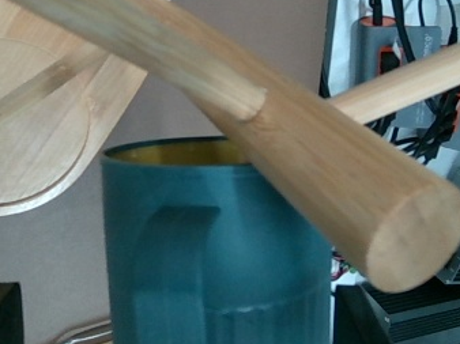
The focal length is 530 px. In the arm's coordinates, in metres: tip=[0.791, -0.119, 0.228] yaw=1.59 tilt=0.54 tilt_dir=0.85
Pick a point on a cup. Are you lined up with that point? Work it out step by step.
Cup: pixel (221, 301)
Spot straight below the gripper: (177, 315)
Gap right in the image ≈ 0.006 m
Gap up in the image ≈ 0.019 m
Image right, in the arm's axes = (cos(yaw), sin(yaw)) = (cos(1.59), sin(1.59)) = (-0.019, 1.000)
Image up, in the arm's axes = (-sin(yaw), cos(yaw)) = (-1.000, -0.019)
Move = gap right · image right + gap up · image up = 0.006 · (-0.019, 1.000) + 0.019 · (-1.000, -0.019) = (-0.019, 0.006) m
Target = tip + move = (0.791, -0.119) + (-0.019, 0.006) = (0.772, -0.113) m
Distance to move = √((-0.019)² + 0.006²) = 0.01992 m
Lined up (within 0.02 m)? 0.01992 < 0.02, so yes
